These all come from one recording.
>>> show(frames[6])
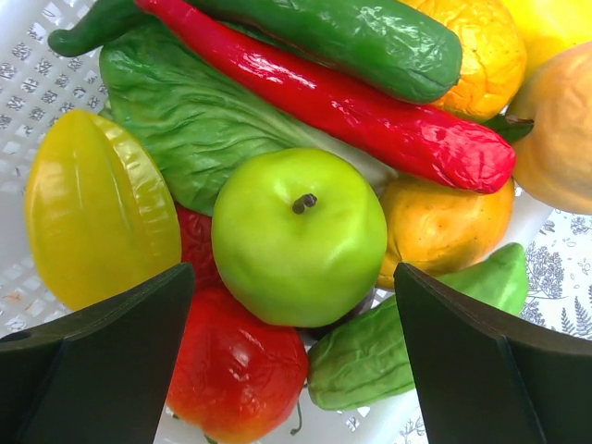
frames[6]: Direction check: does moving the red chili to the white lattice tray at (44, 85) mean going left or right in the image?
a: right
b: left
b: left
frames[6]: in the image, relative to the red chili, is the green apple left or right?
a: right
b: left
b: left
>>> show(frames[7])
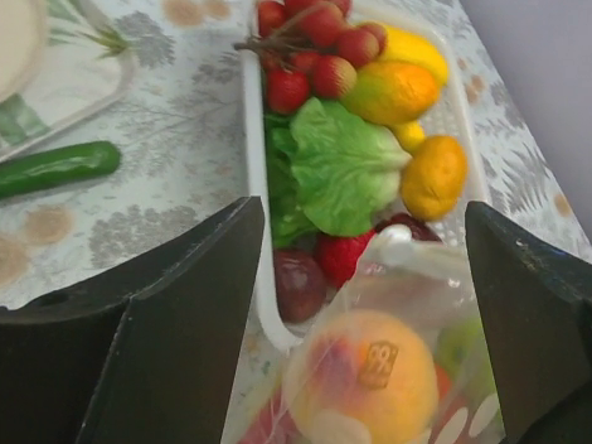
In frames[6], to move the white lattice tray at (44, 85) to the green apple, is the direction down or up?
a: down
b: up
a: down
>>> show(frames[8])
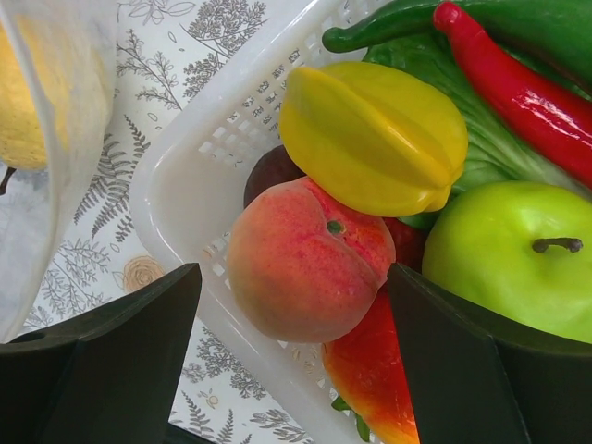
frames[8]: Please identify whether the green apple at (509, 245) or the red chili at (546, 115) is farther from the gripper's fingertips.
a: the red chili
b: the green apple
a: the red chili
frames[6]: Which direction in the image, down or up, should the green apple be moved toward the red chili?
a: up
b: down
a: up
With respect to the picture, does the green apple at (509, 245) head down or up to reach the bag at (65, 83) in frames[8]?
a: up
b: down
a: up
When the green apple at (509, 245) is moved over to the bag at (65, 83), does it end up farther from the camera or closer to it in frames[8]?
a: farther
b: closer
a: farther
